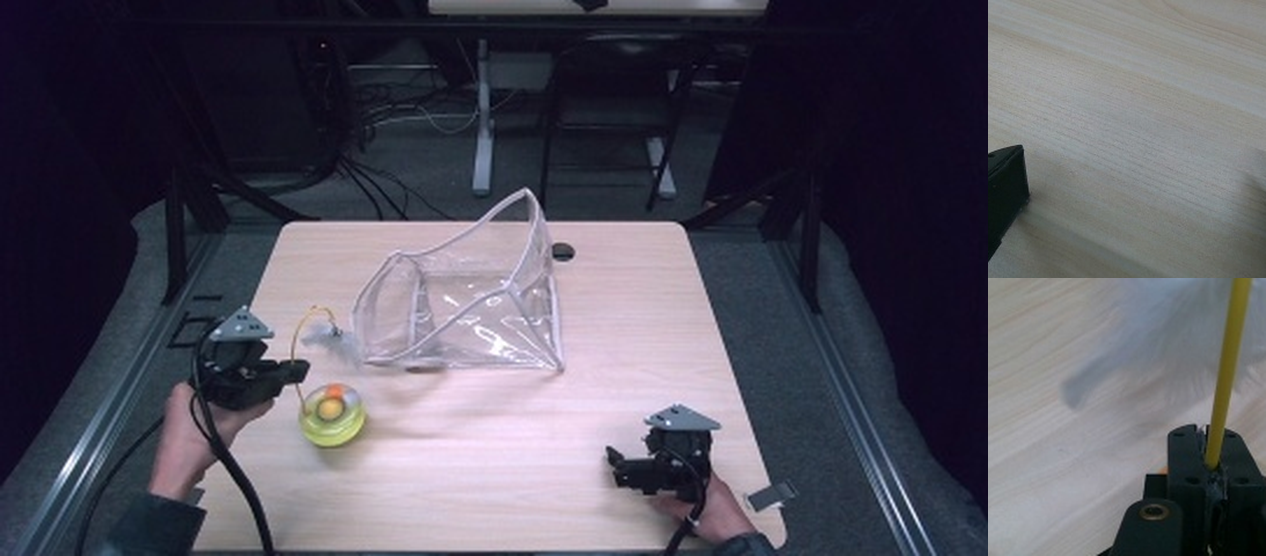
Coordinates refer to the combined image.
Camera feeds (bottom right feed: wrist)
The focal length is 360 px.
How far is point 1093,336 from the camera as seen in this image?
30.5cm

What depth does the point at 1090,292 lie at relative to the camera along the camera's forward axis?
1.077 ft

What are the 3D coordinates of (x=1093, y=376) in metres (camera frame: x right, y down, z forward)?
(-0.025, -0.031, 0.288)

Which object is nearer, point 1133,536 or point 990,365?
point 1133,536

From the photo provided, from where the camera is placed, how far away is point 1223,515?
84mm

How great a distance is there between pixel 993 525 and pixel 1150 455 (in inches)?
4.42

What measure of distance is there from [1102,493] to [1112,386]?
0.273ft

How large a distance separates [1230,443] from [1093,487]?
0.15m

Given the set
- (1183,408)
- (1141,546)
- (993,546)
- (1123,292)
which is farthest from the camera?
(1123,292)

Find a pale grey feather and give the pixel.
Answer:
(1168, 320)

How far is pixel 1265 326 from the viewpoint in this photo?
0.945 feet

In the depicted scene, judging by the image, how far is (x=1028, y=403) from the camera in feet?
0.93

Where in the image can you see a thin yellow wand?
(1230,345)

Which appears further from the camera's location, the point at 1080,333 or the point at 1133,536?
the point at 1080,333

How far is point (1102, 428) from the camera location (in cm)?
26.7

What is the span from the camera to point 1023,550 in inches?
9.21

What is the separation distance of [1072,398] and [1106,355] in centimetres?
4.6

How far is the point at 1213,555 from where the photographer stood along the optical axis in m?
0.09

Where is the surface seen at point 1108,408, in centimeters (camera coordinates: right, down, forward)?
(-1.3, -0.6, 27.4)
